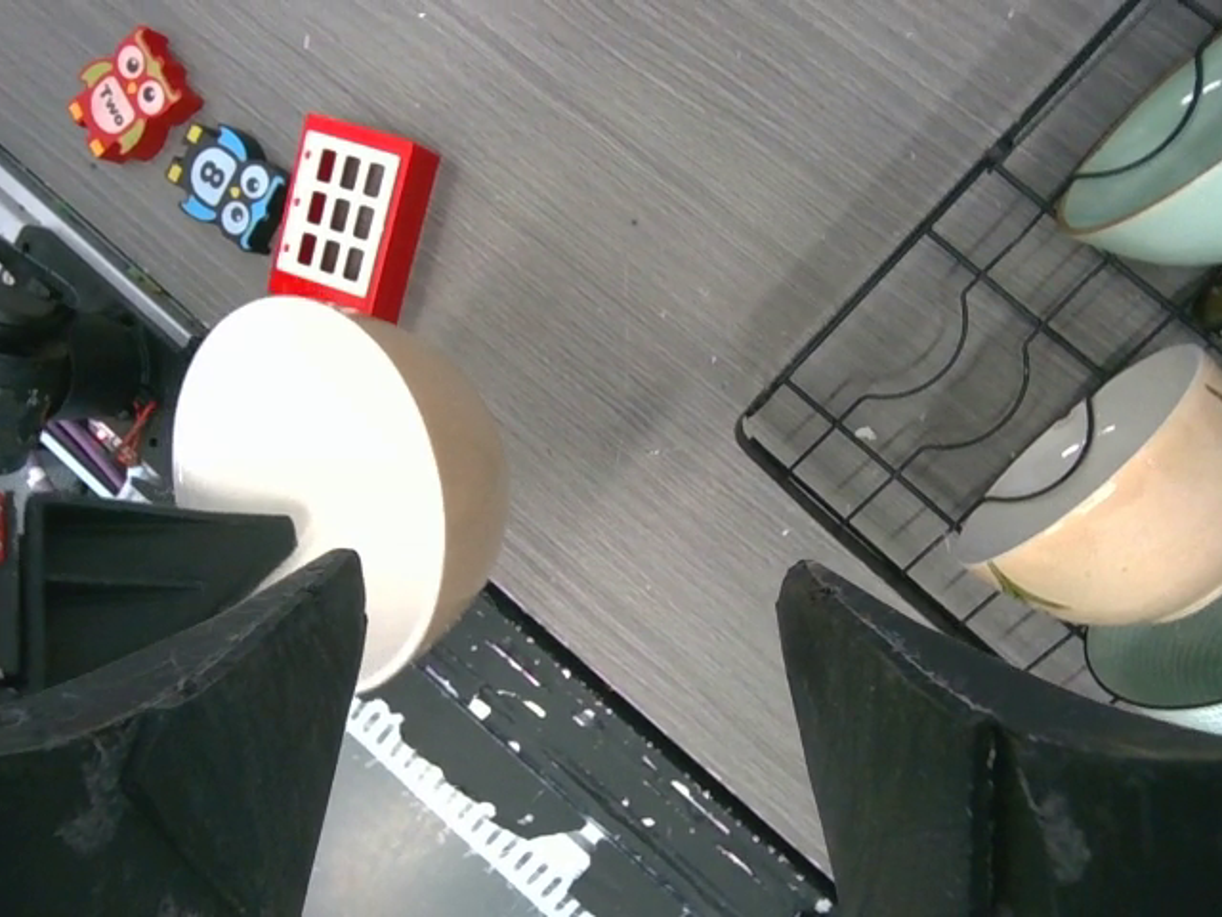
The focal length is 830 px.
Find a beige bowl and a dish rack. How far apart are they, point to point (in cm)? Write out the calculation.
Beige bowl: pixel (335, 425), depth ≈ 27.2 cm
Dish rack: pixel (997, 319), depth ≈ 38.2 cm
Difference in the image plane ≈ 27.9 cm
Depth difference = 38.2 - 27.2 = 11.0 cm
Straight-line distance = √(difference in the image plane² + depth difference²) = √(27.9² + 11.0²) = 30.0 cm
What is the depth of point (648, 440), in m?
0.433
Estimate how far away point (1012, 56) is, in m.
0.366
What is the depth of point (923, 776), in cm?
8.7
